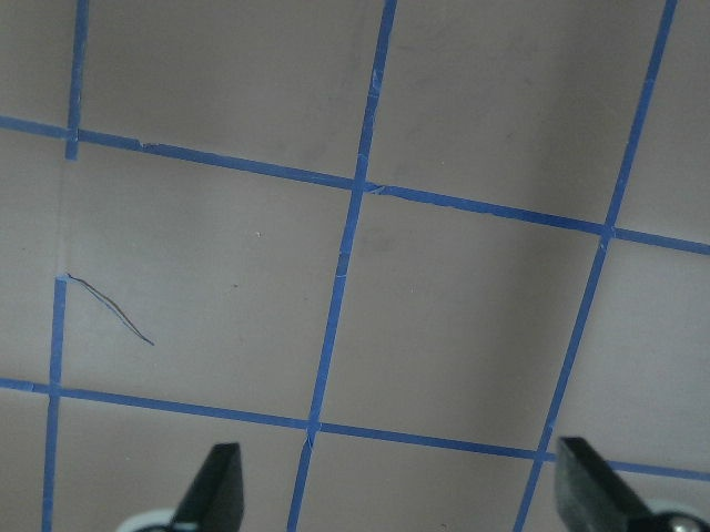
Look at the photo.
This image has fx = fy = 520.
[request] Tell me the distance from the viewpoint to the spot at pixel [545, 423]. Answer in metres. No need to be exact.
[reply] 0.52 m.
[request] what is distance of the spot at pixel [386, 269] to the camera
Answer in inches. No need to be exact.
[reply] 19 in.
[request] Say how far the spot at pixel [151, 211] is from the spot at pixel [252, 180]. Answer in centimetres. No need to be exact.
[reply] 9 cm.
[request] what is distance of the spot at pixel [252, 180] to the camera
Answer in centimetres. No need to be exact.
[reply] 45 cm.
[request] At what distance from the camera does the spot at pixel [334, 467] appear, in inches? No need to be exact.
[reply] 20 in.
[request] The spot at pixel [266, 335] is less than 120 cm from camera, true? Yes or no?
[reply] Yes.
